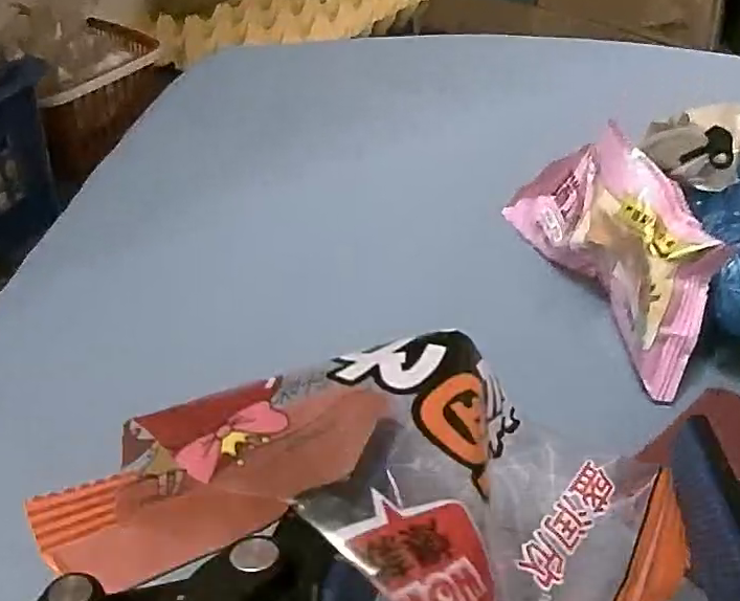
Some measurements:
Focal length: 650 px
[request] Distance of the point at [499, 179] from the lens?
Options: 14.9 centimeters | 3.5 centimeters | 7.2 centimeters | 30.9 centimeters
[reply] 30.9 centimeters
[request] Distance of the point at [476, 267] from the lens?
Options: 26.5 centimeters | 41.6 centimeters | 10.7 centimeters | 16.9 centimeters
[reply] 26.5 centimeters
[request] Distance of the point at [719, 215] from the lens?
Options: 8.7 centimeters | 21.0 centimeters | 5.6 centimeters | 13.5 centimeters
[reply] 21.0 centimeters
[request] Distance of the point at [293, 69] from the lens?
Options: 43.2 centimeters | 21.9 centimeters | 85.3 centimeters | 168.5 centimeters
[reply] 43.2 centimeters
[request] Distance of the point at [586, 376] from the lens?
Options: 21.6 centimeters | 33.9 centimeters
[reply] 21.6 centimeters
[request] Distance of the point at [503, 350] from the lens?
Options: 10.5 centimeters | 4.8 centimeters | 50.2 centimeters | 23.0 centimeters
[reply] 23.0 centimeters
